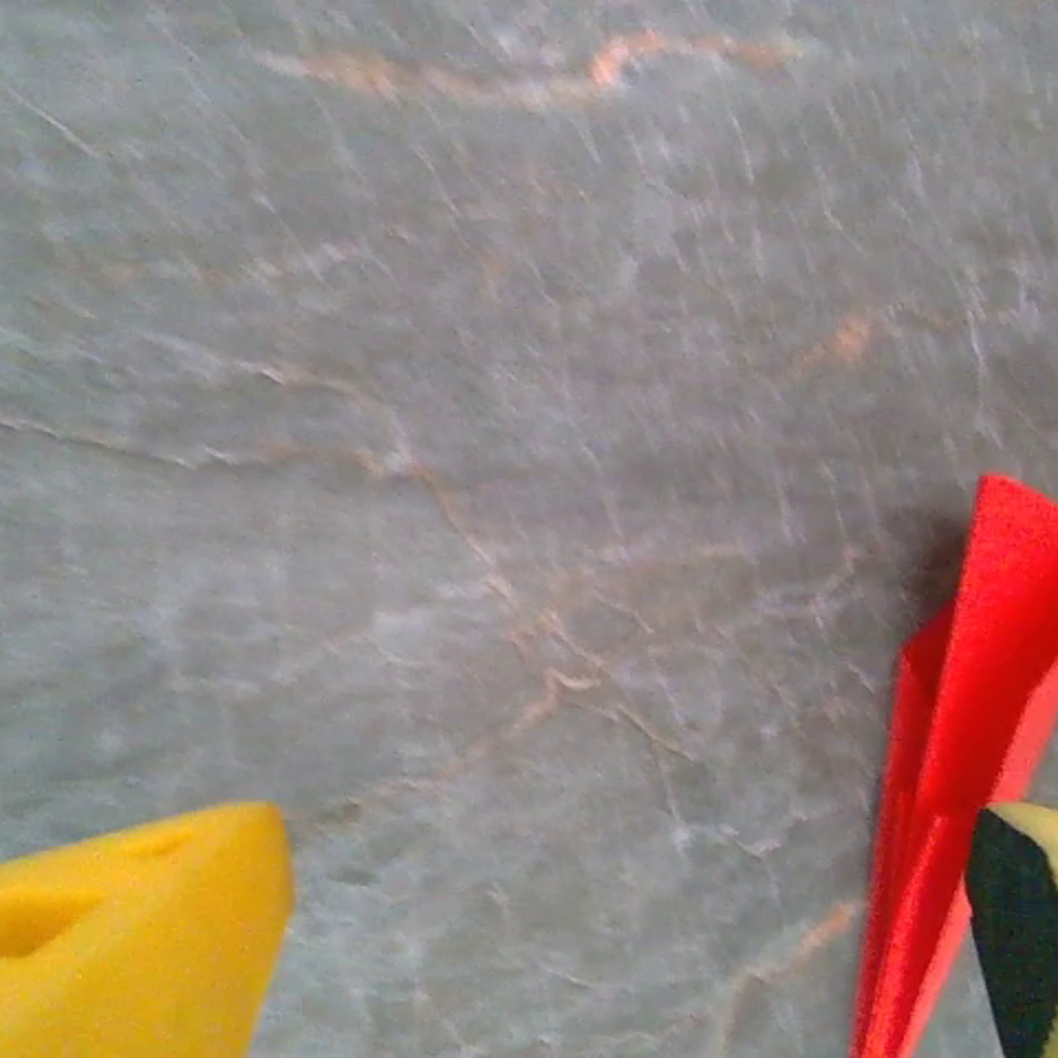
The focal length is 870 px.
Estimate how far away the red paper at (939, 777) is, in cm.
26.0
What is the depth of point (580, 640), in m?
0.222
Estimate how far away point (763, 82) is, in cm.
28.6
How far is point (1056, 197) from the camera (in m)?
0.353
